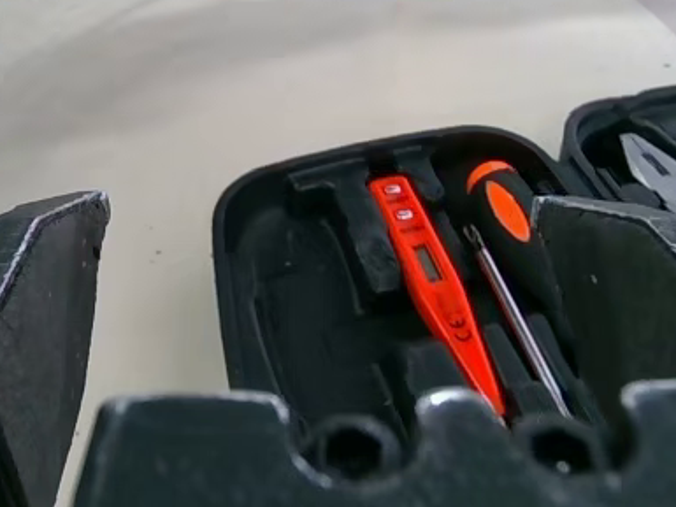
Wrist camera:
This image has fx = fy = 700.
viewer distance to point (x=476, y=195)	28 cm
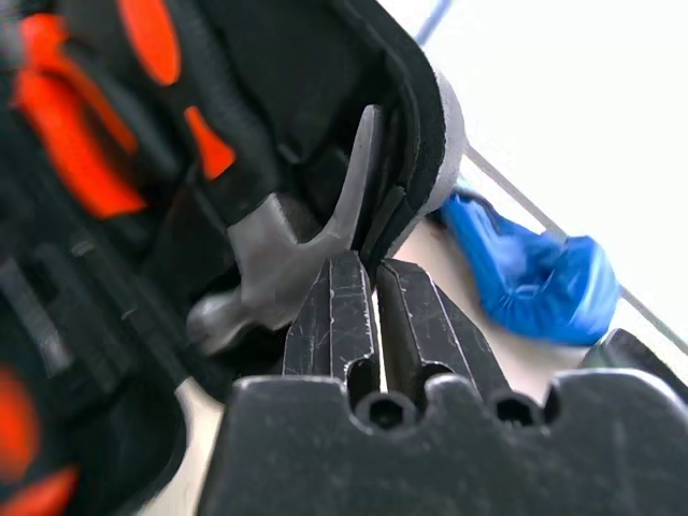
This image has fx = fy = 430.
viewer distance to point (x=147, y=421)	16 cm
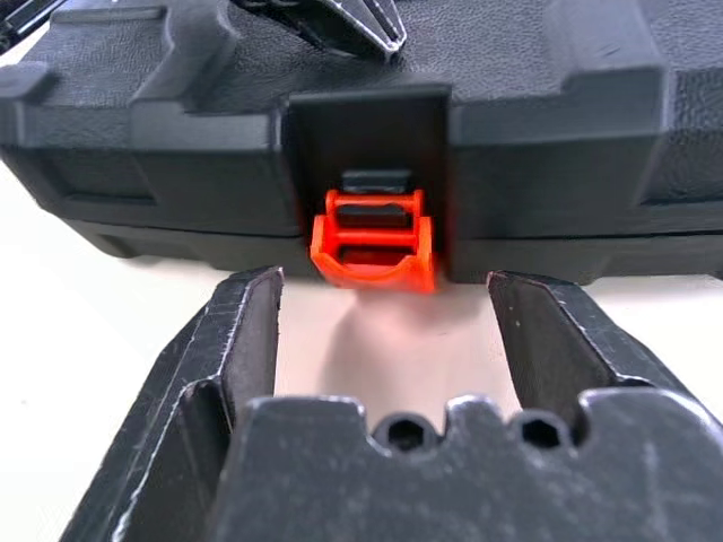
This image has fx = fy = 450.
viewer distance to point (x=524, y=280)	9 cm
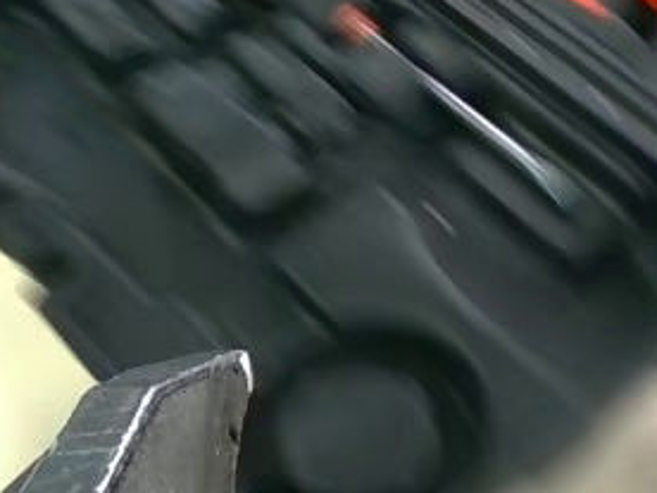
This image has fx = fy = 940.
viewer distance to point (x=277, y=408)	22 cm
